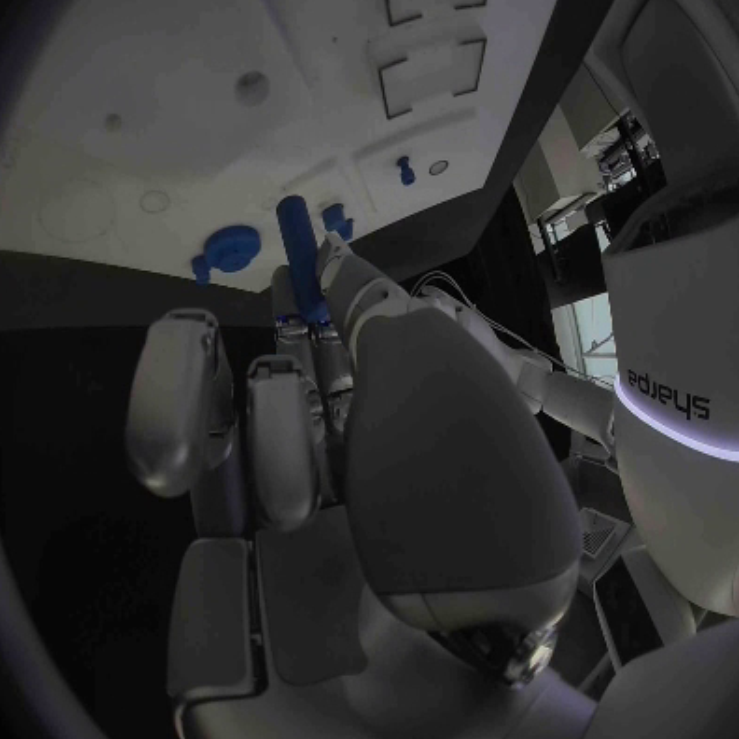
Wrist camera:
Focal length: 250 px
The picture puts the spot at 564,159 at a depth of 88.8 centimetres.
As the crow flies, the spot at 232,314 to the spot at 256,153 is 34.8 centimetres.
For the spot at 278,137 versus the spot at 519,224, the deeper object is the spot at 519,224.
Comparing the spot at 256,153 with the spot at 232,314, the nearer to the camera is the spot at 256,153.
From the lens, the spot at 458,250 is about 61.6 centimetres away.
